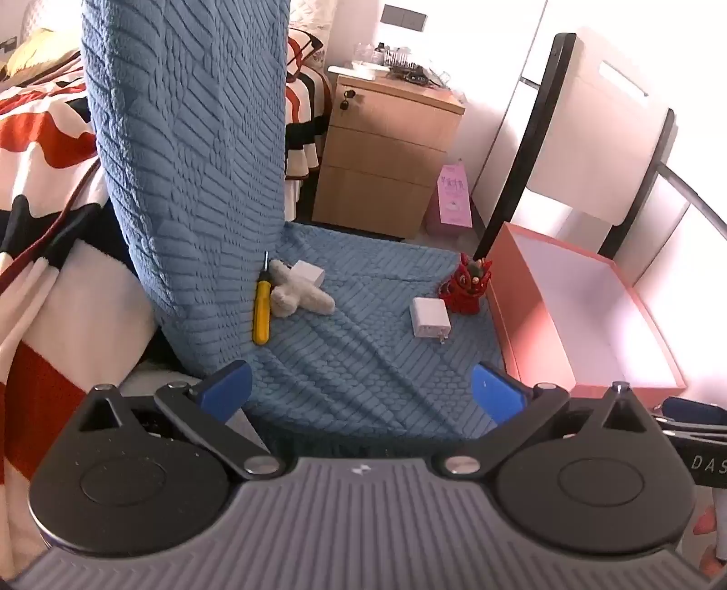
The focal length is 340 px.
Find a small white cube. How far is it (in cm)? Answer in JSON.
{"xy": [430, 318], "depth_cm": 49.3}
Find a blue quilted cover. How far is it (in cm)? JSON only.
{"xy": [187, 78], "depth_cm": 19.9}
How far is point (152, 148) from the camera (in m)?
0.17
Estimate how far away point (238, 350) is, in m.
0.37
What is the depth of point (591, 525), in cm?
3.5
